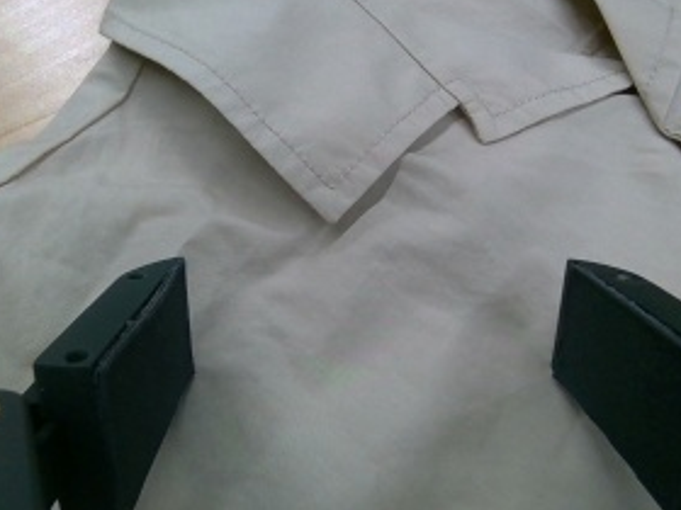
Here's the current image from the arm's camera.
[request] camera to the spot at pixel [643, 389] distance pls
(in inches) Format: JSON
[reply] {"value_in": 2.7}
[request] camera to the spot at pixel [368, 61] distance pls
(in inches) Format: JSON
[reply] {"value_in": 4.8}
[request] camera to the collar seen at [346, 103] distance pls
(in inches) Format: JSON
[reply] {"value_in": 4.5}
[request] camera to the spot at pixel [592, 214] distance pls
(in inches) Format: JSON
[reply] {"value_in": 4.5}
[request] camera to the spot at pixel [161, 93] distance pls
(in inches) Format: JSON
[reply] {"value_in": 5.3}
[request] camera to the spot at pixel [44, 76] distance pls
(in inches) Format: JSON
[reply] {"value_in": 5.6}
